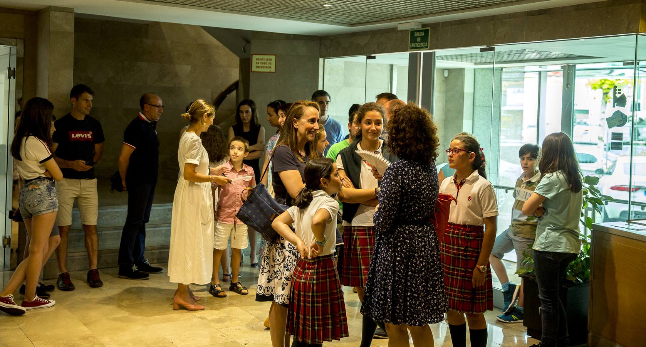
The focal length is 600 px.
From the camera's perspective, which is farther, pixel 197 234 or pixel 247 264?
pixel 247 264

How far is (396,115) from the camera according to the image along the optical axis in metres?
3.19

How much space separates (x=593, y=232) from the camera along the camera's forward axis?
4.38 metres

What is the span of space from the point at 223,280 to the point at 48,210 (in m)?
1.99

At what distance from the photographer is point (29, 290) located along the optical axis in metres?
5.02

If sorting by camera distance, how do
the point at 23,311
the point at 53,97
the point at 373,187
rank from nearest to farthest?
the point at 373,187 < the point at 23,311 < the point at 53,97

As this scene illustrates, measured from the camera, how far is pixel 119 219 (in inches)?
271

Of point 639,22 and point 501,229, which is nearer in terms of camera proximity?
point 639,22

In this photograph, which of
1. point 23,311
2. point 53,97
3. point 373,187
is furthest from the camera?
point 53,97

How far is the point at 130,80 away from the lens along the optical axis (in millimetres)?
10781

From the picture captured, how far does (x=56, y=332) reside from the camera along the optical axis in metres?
4.52

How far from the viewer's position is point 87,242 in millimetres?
5906

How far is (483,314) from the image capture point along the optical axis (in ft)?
12.3

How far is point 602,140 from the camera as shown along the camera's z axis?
4766 mm

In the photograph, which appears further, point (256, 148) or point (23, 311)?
point (256, 148)

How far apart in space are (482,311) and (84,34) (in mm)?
9025

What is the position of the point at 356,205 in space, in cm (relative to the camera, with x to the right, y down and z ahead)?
(22, 20, 380)

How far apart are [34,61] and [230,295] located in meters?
3.30

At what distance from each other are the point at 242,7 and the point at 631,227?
150 inches

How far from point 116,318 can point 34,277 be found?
78 cm

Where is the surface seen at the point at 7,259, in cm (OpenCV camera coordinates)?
(-334, 91, 635)

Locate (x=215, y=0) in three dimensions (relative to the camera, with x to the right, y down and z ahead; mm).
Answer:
(-953, -1540, 5328)

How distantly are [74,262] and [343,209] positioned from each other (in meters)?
3.79
